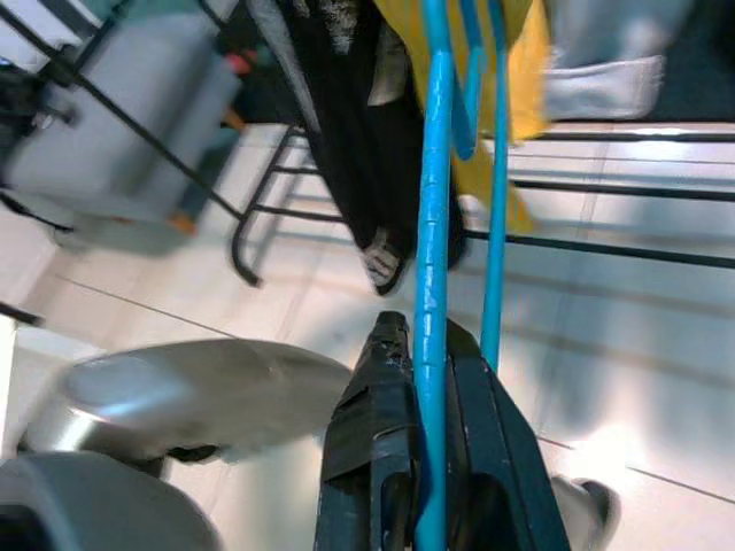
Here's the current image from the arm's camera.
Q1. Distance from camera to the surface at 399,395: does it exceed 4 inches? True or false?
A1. False

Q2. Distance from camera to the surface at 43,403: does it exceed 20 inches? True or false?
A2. False

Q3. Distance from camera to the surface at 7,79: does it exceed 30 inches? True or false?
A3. True

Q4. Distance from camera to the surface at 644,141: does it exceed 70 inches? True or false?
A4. False

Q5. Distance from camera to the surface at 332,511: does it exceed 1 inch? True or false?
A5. True

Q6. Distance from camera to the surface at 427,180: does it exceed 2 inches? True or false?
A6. True

